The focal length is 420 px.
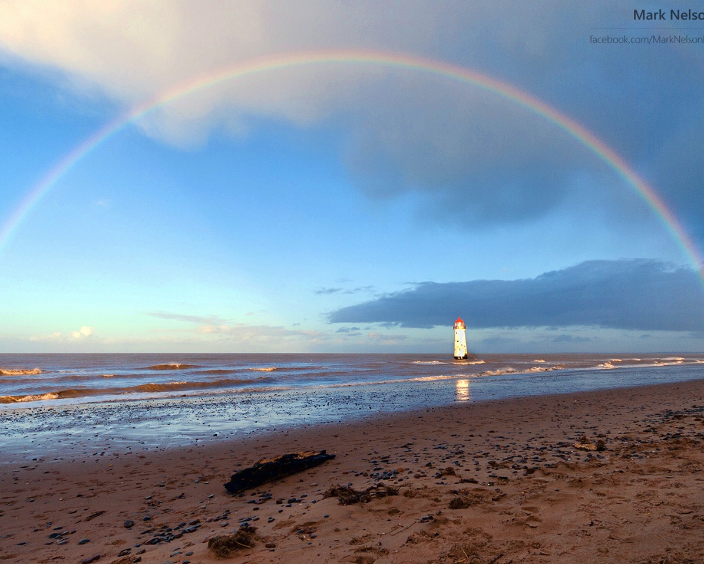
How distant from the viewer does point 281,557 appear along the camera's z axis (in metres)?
5.12

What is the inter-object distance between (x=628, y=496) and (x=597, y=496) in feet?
1.30

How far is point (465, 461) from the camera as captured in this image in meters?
9.07

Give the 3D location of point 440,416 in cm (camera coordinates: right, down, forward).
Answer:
(354, 539, 1677)

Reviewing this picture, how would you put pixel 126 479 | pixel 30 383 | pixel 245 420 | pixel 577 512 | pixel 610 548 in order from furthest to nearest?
pixel 30 383 → pixel 245 420 → pixel 126 479 → pixel 577 512 → pixel 610 548

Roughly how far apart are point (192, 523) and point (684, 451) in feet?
30.9

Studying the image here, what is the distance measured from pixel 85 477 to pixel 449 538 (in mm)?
9164

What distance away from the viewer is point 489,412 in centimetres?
1741

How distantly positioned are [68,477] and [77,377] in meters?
37.7

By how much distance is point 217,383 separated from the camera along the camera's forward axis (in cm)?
3692

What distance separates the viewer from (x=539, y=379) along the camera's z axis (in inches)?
1452

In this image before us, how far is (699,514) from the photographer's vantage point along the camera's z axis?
5014 mm

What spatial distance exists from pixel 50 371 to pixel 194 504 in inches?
2146

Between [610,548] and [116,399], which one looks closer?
[610,548]

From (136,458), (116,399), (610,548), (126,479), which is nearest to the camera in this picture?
(610,548)

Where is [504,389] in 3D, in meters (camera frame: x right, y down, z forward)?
(10.30, 7.30, 28.25)

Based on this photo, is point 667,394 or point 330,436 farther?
point 667,394

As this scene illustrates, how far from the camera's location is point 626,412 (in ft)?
52.0

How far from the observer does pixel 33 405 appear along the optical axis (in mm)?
24599

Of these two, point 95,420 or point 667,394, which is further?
point 667,394

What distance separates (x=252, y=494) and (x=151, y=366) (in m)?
61.5

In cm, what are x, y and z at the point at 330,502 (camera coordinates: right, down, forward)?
(-34, 360, 685)

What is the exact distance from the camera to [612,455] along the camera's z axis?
28.5 ft
